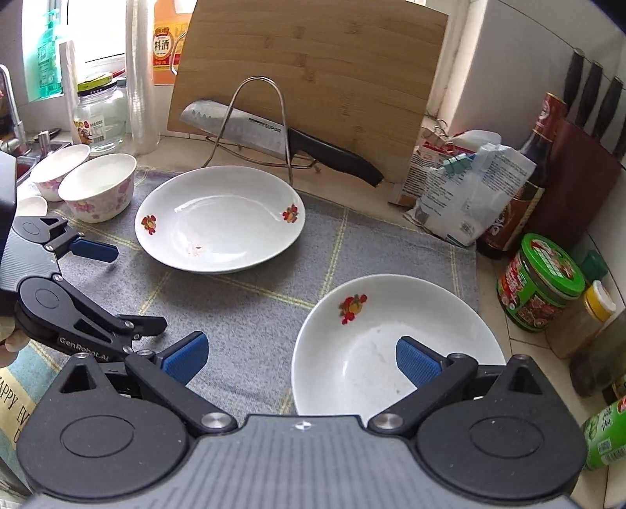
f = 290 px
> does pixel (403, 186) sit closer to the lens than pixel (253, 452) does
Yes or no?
No
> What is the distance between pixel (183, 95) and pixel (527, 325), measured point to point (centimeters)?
55.4 cm
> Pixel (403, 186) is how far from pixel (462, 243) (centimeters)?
11.4 cm
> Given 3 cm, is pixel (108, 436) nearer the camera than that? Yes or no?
No
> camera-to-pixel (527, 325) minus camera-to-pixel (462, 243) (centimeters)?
-6.6 cm
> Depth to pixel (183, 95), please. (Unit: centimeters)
34.7 cm
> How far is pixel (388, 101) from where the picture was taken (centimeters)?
30.3 cm
